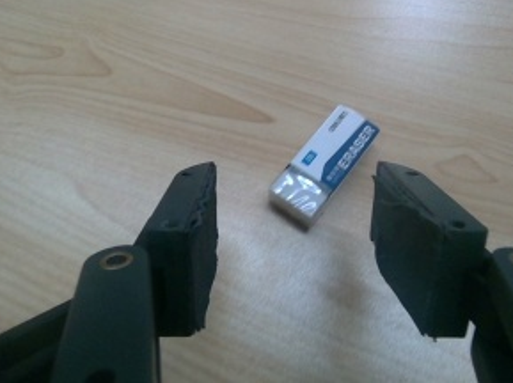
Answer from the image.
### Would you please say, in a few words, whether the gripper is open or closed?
Open, with fingers apart

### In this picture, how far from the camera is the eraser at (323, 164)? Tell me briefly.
Looks like 12.9 cm.

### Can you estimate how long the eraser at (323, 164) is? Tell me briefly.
My estimate is 4.4 cm.

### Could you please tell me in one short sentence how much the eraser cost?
I'm sorry, but I can't tell the eraser's price from the photo.

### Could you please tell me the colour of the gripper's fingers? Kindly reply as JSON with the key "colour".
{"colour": "black"}

